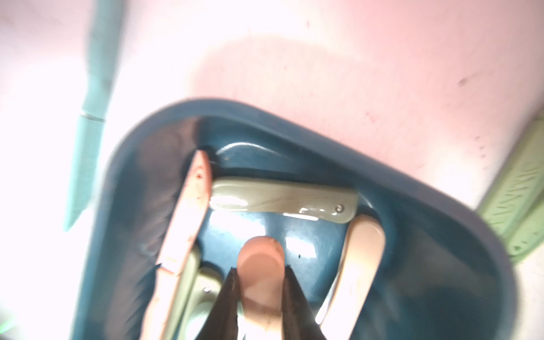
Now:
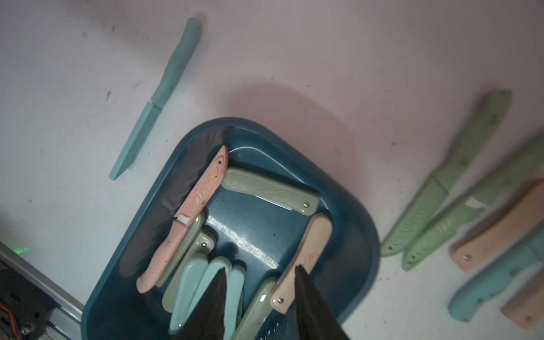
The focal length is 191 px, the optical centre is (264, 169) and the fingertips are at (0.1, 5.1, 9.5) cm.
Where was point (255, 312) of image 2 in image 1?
out of view
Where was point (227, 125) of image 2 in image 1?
[195, 118]
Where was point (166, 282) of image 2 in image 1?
out of view
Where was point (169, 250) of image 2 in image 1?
[162, 309]
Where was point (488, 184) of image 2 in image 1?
out of view
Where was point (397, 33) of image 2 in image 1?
out of view
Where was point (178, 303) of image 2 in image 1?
out of view
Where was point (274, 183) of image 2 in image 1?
[284, 188]
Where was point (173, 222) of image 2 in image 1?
[157, 271]
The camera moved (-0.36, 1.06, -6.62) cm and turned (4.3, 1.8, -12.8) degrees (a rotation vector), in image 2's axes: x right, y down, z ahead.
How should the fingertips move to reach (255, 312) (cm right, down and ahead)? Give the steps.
Match in image 1: out of view, so can't triangulate
Estimated depth ≈ 19.5 cm
Right of the camera ≈ -0.9 cm
Down from the camera ≈ 13.6 cm
Offset = (right, down, depth) - fingertips = (-0.9, 13.6, 19.5) - (0.1, 5.1, 9.5) = (-1.0, 8.5, 10.0) cm
Between the fingers? no
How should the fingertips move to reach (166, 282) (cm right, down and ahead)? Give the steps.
Match in image 1: out of view, so can't triangulate
Estimated depth ≈ 22.1 cm
Right of the camera ≈ -11.4 cm
Down from the camera ≈ 12.2 cm
Offset = (right, down, depth) - fingertips = (-11.4, 12.2, 22.1) - (0.1, 5.1, 9.5) = (-11.5, 7.1, 12.6) cm
Between the fingers? no
